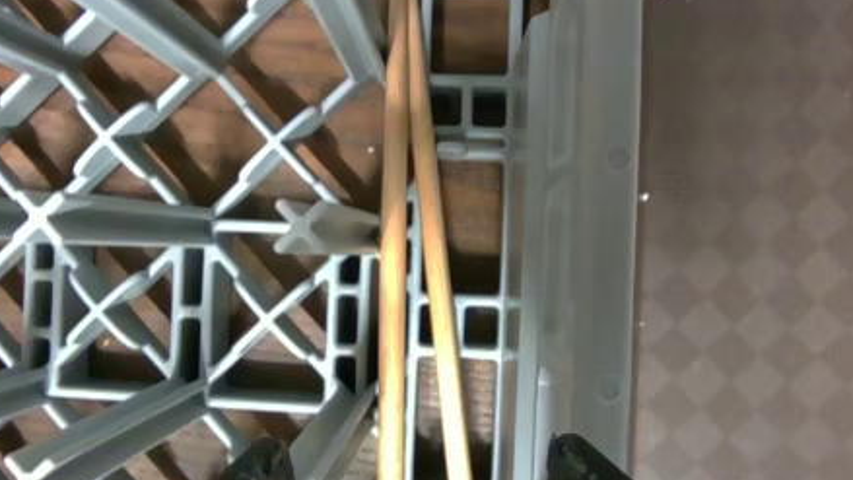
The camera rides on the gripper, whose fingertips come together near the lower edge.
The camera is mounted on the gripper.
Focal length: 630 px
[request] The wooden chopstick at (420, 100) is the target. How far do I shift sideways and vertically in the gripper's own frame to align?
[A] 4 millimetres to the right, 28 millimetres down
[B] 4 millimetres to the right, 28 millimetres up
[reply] B
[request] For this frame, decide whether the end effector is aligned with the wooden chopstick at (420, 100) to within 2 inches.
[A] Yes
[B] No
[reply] A
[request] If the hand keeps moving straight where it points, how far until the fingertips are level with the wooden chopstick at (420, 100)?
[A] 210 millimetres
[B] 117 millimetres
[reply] B
